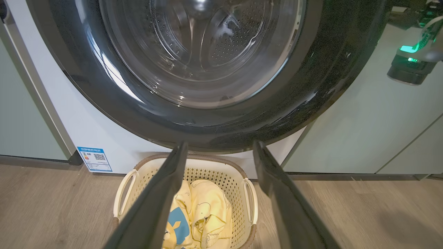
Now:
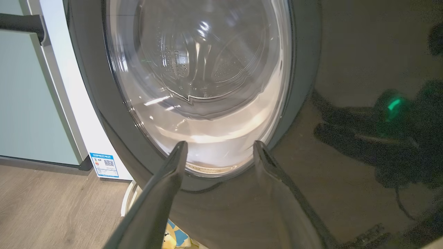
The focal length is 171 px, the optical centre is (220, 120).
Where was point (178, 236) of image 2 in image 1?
[178, 233]
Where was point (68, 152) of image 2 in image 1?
[54, 147]
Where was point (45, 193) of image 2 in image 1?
[35, 192]
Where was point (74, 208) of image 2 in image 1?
[66, 206]
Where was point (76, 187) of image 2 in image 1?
[67, 184]
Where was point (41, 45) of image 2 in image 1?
[4, 23]
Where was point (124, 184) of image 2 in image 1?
[119, 178]
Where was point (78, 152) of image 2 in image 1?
[65, 147]
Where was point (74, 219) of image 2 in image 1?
[66, 218]
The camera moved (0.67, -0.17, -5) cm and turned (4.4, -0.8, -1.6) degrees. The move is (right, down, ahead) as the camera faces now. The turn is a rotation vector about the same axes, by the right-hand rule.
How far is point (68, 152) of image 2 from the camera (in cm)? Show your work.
Match in image 1: (54, 147)
Lens distortion: too large to triangulate
Depth by eye ≈ 49.0 cm
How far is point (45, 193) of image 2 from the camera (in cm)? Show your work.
Match in image 1: (35, 192)
Lens distortion: too large to triangulate
Depth by eye ≈ 52.1 cm
